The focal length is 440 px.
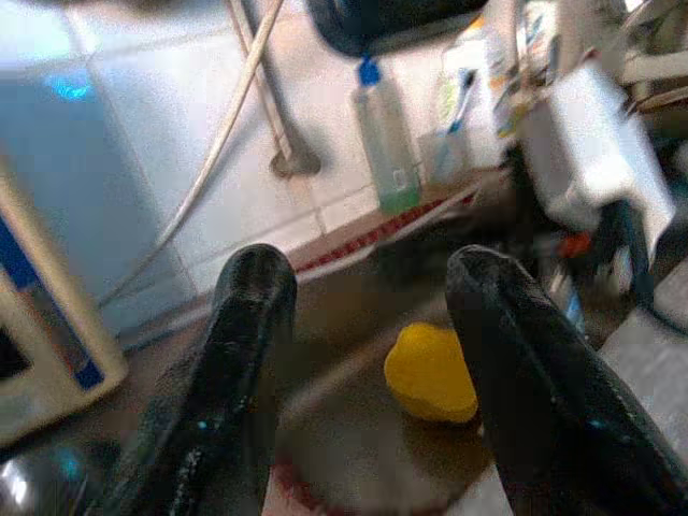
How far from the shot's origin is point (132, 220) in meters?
0.470

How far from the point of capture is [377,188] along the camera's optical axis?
60.6 centimetres

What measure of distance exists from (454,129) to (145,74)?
40.2cm

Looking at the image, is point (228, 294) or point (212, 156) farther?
point (212, 156)

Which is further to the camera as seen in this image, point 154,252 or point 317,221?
point 317,221

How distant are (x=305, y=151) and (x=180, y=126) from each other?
0.472 ft

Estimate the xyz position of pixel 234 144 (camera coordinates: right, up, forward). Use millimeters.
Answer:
(-135, 137, 522)

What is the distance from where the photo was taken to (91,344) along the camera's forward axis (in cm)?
32.2

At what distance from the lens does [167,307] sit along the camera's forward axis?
1.640 feet

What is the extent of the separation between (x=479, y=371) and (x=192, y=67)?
1.670 ft

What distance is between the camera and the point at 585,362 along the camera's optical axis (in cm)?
6.2

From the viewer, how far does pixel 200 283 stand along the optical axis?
1.700ft

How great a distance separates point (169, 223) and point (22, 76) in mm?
188

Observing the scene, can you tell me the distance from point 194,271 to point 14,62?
0.262 metres

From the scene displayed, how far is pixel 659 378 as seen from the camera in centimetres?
18.4

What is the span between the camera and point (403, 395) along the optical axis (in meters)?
0.429

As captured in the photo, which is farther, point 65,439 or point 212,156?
point 212,156

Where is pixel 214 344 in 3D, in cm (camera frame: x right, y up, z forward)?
(-2.0, -1.3, 6.4)

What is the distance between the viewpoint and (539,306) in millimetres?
73

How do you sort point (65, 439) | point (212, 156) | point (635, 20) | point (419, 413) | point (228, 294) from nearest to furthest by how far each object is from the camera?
point (228, 294), point (65, 439), point (419, 413), point (212, 156), point (635, 20)

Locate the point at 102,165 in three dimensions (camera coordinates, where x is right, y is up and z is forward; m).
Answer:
(-0.255, 0.098, 0.451)

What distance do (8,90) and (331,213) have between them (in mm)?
373

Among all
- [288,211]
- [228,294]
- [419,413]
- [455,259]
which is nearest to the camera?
[228,294]
